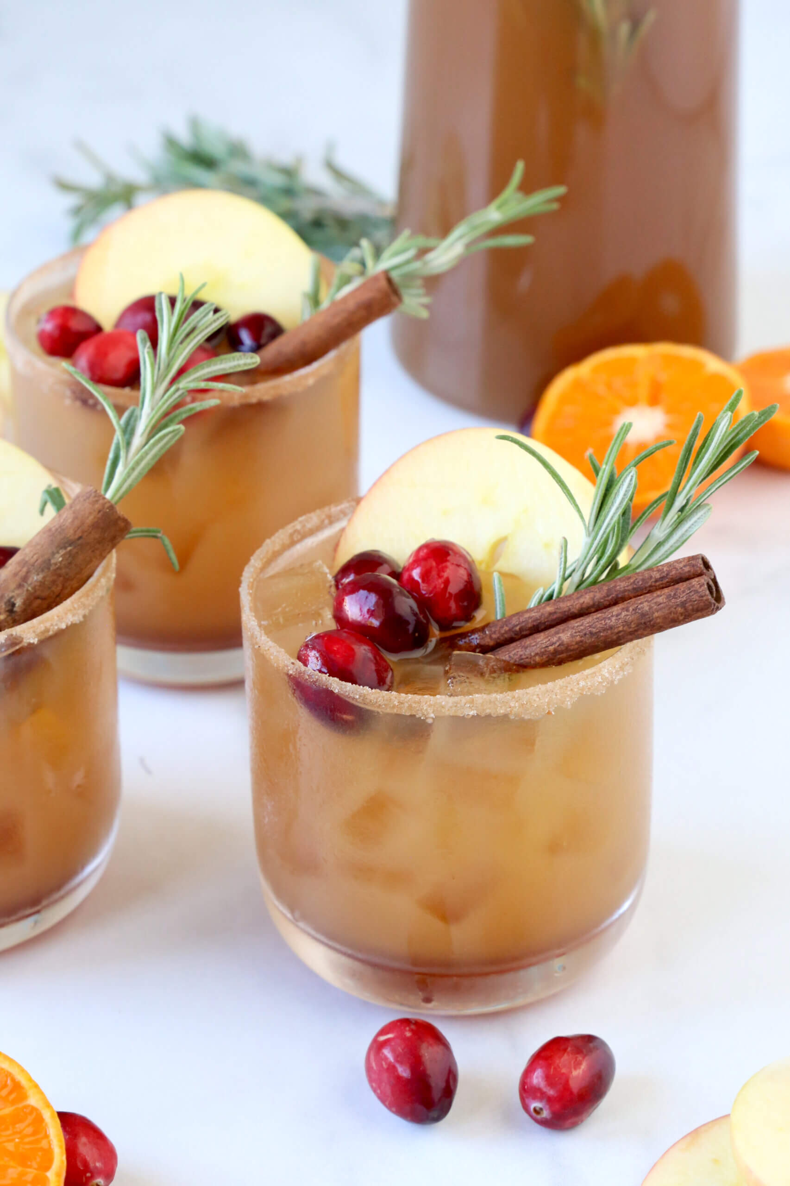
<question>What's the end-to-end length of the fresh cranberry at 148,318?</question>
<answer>2.5 cm</answer>
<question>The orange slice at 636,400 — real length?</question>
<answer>6.0 cm</answer>
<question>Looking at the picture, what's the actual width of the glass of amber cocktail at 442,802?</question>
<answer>9.1 cm</answer>
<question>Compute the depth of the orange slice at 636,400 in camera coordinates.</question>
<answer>61.8 cm</answer>
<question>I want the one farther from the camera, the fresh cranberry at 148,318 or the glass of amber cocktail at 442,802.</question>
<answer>the fresh cranberry</answer>
